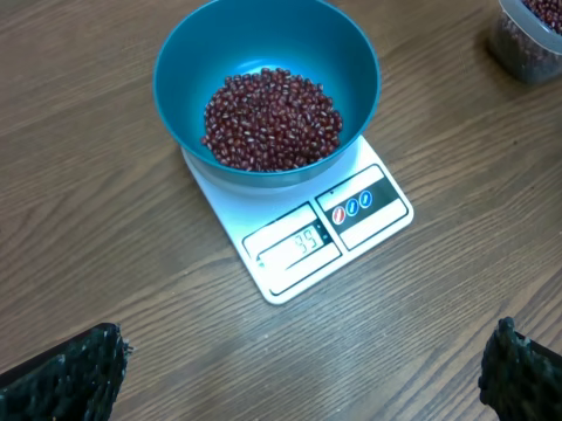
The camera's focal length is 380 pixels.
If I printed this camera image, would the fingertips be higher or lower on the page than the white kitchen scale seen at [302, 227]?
Lower
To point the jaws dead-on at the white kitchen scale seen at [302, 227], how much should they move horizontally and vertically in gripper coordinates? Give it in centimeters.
0.7 cm left, then 8.5 cm down
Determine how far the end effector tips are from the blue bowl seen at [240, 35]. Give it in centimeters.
Approx. 31.0 cm
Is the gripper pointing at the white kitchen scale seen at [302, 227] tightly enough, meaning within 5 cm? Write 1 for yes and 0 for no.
0
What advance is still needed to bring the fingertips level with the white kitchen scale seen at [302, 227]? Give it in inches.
Approx. 8.6 in
